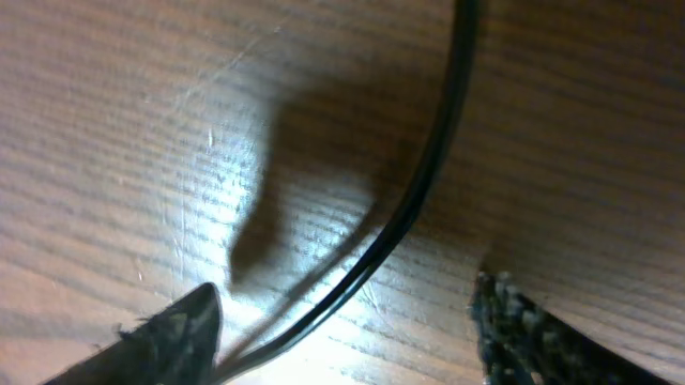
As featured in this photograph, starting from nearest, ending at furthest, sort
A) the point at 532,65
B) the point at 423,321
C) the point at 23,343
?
1. the point at 532,65
2. the point at 423,321
3. the point at 23,343

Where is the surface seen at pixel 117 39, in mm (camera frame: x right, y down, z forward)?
(-55, -38, 85)

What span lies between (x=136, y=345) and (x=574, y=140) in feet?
0.337

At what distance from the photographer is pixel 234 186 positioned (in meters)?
0.095

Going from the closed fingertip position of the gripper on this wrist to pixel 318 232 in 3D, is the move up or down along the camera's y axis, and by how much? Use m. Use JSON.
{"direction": "up", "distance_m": 0.023}

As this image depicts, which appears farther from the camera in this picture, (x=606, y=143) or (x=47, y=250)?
(x=47, y=250)

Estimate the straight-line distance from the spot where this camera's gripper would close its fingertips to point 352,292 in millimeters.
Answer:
10

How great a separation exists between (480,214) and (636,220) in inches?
1.49

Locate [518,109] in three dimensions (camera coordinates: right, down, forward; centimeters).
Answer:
(4.2, -1.9, 8.0)

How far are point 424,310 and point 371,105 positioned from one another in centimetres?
6.1

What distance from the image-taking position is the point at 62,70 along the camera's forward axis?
89 mm

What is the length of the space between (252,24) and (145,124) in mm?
40

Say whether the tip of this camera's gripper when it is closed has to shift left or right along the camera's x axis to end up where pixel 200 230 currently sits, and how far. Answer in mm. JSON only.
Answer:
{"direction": "left", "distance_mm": 40}

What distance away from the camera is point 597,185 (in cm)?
8.4

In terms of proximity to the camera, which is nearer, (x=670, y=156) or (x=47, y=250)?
(x=670, y=156)

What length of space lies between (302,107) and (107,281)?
3.42 inches

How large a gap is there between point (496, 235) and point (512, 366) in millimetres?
31

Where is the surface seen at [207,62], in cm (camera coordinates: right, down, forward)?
(-3.2, -3.1, 8.5)

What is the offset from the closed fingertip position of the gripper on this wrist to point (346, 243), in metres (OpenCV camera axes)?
(0.002, -0.020, 0.002)

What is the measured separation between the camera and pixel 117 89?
0.293ft

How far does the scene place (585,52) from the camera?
0.075 meters

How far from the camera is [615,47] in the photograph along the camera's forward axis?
2.90 inches

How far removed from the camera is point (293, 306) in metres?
0.106

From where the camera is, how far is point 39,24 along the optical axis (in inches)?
3.38

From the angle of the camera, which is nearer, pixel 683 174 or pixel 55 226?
pixel 683 174

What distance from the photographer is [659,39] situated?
0.072 m

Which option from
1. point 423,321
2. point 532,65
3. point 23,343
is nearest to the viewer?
point 532,65
